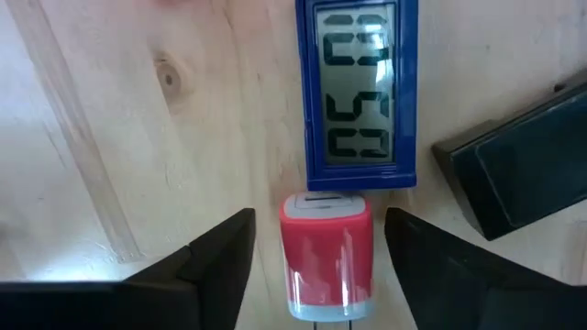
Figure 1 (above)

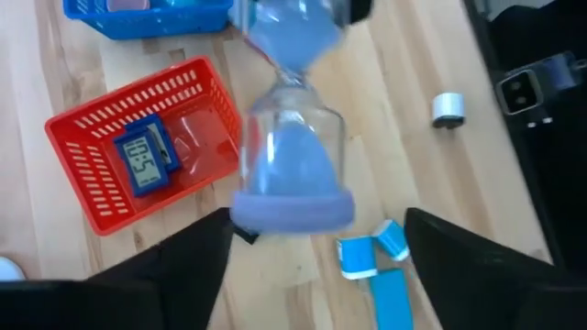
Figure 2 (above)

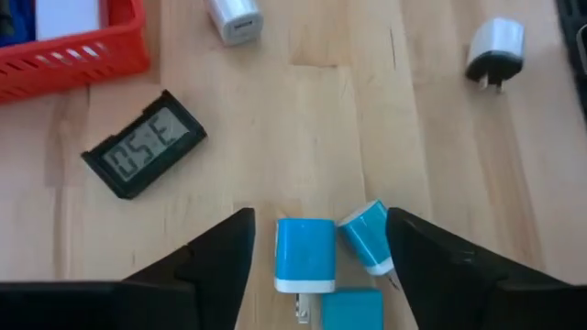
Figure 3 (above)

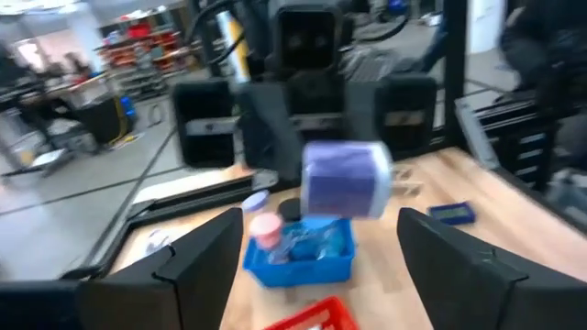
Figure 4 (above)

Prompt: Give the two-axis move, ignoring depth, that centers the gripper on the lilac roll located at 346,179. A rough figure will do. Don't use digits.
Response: Right: one centimetre, up: one centimetre

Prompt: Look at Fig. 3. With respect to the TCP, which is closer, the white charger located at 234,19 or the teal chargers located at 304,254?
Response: The teal chargers

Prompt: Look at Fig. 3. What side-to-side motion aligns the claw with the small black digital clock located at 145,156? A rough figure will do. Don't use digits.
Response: Left: ten centimetres

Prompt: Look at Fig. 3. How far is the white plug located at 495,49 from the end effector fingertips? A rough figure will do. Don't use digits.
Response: Nineteen centimetres

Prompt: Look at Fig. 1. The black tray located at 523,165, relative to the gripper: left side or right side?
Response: Right

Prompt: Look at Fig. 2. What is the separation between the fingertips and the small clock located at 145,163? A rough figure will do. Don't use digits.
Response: Twenty-three centimetres

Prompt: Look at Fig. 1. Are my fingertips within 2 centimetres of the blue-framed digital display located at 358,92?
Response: No

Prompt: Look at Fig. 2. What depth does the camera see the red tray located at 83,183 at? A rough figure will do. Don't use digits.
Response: Twenty-five centimetres

